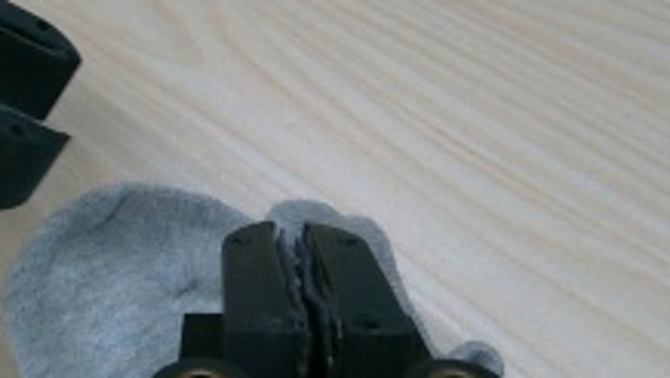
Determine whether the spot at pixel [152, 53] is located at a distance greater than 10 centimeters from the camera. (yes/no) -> Yes
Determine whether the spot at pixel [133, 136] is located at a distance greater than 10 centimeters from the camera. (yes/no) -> Yes
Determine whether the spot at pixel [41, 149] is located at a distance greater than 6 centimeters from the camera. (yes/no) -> Yes
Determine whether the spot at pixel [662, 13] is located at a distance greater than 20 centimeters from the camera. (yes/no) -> Yes
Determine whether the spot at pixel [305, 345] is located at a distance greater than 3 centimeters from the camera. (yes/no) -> Yes
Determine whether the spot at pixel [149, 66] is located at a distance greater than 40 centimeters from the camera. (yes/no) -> No
